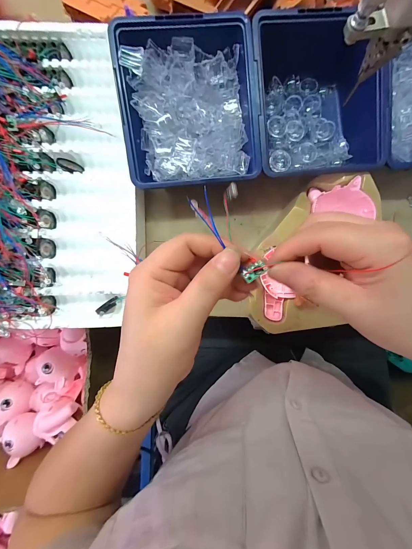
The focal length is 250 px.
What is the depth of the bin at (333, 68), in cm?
29.8
